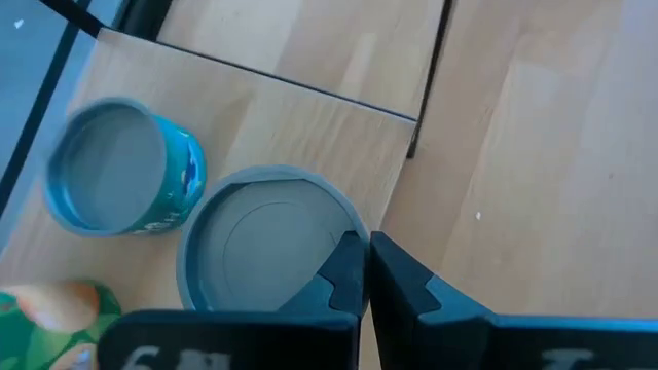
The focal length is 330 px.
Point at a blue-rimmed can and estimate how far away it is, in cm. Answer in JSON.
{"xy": [126, 164], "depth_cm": 15.4}
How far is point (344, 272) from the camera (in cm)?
7.4
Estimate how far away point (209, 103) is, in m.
0.18
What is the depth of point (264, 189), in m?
0.12
